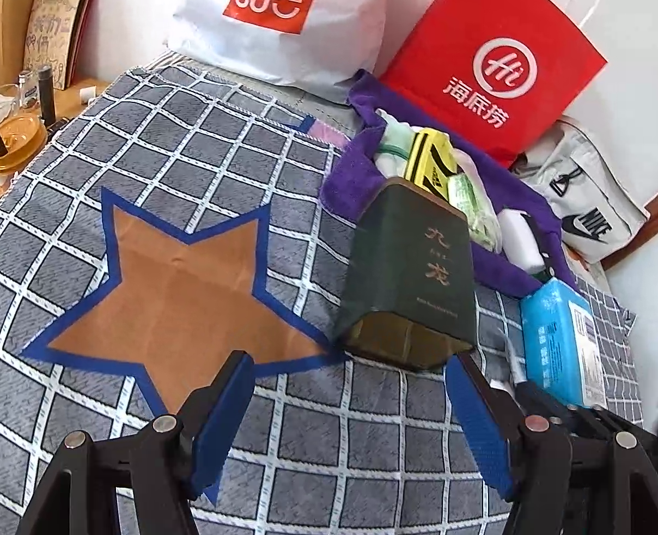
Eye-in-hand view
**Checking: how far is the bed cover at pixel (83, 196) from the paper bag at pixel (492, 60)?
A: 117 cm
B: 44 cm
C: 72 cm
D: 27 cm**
B

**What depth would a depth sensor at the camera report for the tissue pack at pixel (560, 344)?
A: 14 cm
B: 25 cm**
B

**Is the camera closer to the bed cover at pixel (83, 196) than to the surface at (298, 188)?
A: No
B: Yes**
B

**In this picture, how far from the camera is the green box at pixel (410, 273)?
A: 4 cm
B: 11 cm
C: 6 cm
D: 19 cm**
D

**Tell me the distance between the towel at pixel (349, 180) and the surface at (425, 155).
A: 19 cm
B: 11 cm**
B

